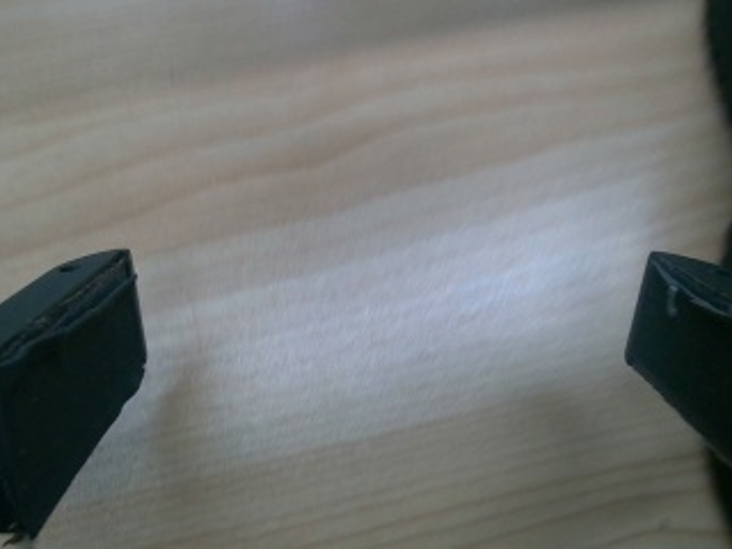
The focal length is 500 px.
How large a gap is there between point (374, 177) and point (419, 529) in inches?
3.34

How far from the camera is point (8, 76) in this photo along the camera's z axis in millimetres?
140

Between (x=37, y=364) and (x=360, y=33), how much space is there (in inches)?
5.34

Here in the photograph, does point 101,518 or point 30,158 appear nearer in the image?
point 101,518

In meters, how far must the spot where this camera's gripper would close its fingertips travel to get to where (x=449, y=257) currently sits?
0.020

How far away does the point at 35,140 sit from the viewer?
131 millimetres

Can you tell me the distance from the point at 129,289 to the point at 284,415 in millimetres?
42

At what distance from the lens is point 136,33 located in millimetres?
151

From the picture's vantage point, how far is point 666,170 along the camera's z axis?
14.2 cm

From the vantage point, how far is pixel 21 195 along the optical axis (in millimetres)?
123

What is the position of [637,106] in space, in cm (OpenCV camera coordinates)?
(8.2, -5.1, 15.1)

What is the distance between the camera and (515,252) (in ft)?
0.415

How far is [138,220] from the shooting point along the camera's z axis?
4.83 inches

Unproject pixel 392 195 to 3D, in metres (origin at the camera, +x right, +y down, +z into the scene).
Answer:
(0.007, -0.021, 0.131)

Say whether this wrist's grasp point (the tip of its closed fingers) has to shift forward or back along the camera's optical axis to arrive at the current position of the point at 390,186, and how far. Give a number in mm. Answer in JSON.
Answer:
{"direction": "forward", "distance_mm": 21}

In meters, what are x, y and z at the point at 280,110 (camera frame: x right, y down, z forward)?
(-0.025, -0.047, 0.141)

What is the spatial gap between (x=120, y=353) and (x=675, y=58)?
0.599 ft

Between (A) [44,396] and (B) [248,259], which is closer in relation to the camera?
(A) [44,396]

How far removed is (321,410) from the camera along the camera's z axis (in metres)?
0.106

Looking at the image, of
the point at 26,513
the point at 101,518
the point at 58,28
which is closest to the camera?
the point at 26,513

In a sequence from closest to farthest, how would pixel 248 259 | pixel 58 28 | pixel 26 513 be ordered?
pixel 26 513
pixel 248 259
pixel 58 28

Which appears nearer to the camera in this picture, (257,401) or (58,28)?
(257,401)

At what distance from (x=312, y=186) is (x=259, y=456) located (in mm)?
68

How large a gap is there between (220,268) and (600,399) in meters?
0.093

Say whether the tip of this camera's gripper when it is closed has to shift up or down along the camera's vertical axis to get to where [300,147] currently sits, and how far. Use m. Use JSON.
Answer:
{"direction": "up", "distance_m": 0.037}

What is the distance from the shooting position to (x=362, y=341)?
0.373 ft

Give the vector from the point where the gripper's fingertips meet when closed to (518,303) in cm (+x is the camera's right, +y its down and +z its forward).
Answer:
(2.9, 0.5, 0.9)
